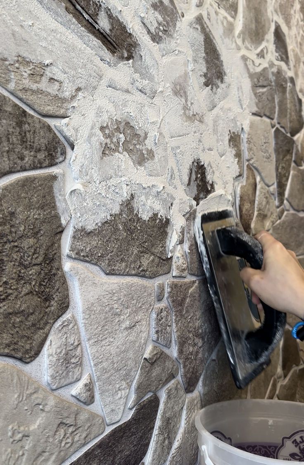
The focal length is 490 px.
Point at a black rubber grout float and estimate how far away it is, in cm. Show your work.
Pixel: (232, 290)
Opposite edges: (211, 195), (258, 373)
Apparent size = sqrt((258 - 211)**2 + (373 - 195)**2) = 184 px
True size ~ 25.8 cm
Depth = focal length * true size / apparent size = 490 * 25.8 / 184 = 68.7 cm
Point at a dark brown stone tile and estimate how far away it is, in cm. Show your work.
Pixel: (192, 327)
Opposite edges: (188, 280), (193, 390)
Apparent size = sqrt((193 - 188)**2 + (390 - 280)**2) = 110 px
True size ~ 15.4 cm
Depth = focal length * true size / apparent size = 490 * 15.4 / 110 = 68.6 cm
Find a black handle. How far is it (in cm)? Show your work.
Pixel: (271, 316)
Opposite edges: (235, 227), (269, 358)
Apparent size = sqrt((269 - 235)**2 + (358 - 227)**2) = 135 px
True size ~ 18.6 cm
Depth = focal length * true size / apparent size = 490 * 18.6 / 135 = 67.5 cm
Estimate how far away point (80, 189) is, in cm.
52.7
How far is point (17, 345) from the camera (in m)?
0.477
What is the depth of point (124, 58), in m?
0.583
